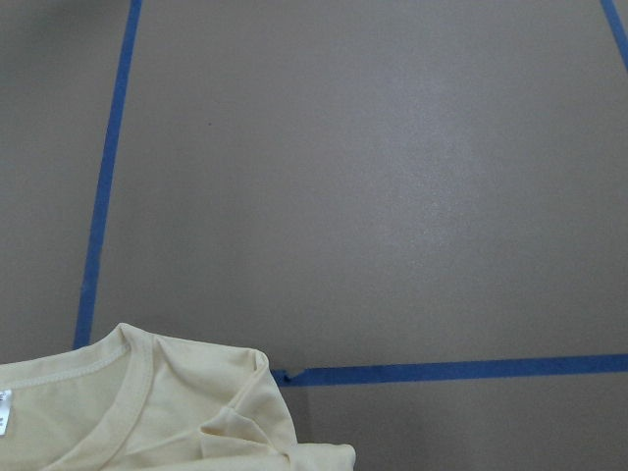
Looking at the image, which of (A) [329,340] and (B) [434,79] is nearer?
(A) [329,340]

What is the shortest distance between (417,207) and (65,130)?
27.1 cm

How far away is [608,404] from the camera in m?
0.25

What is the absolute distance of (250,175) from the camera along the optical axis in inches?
12.77

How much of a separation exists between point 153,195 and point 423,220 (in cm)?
18.8

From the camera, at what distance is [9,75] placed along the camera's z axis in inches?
14.70

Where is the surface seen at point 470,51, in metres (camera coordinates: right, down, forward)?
(0.124, -0.145, 0.361)

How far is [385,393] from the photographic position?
262 millimetres

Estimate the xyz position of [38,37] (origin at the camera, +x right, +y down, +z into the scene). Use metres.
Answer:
(-0.238, -0.169, 0.389)

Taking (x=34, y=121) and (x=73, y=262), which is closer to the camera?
(x=73, y=262)

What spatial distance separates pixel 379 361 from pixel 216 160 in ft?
0.59

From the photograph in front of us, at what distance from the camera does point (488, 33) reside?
367 millimetres

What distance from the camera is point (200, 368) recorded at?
0.27m

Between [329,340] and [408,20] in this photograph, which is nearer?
[329,340]

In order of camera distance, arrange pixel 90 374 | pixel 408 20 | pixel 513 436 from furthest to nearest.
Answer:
pixel 408 20, pixel 90 374, pixel 513 436

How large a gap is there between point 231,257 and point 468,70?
0.762 feet

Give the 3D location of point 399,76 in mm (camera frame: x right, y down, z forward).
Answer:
(66, -123, 354)

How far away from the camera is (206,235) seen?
30.6 cm

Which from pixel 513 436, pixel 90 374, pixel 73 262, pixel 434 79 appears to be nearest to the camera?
pixel 513 436

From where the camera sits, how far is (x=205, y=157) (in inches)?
13.06

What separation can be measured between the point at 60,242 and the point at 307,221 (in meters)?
0.17

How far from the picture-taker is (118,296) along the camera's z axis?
29.1 cm

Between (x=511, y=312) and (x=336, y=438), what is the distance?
0.13 m
